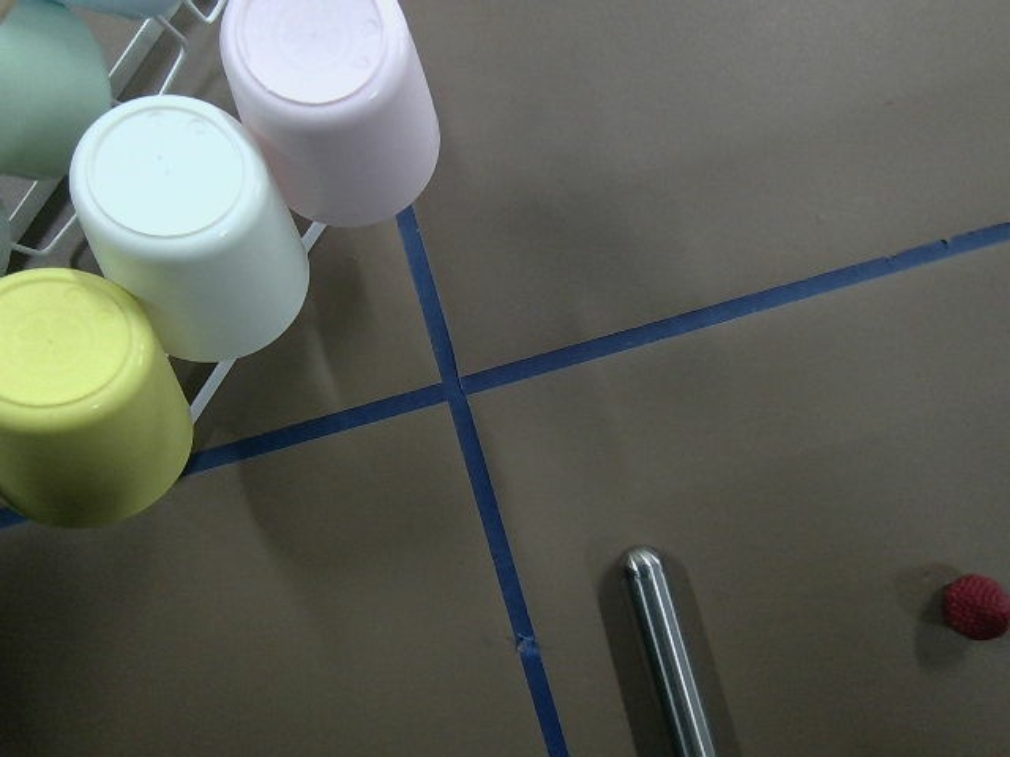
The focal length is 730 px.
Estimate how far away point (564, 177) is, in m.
0.375
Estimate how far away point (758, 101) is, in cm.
37.7
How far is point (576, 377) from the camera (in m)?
0.373
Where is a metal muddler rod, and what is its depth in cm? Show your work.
Location: (666, 653)
Opposite edges: (649, 659), (687, 648)
Size in pixels = √((687 - 649)² + (659 - 648)²) = 40 px
True size ≈ 1.9 cm
Distance from the camera = focal length · true size / size in pixels = 730 · 1.9 / 40 = 34.7 cm
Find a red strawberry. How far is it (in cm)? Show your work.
Location: (976, 604)
Opposite edges: (976, 574), (976, 639)
Size in pixels = 639 - 574 = 65 px
True size ≈ 3.0 cm
Distance from the camera = focal length · true size / size in pixels = 730 · 3.0 / 65 = 33.7 cm
